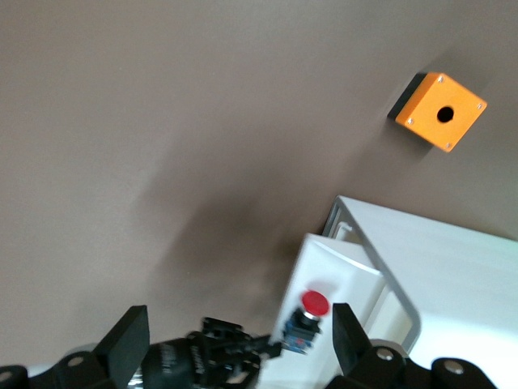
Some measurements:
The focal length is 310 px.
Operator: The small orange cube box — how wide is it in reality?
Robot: Just about 9.6 centimetres.
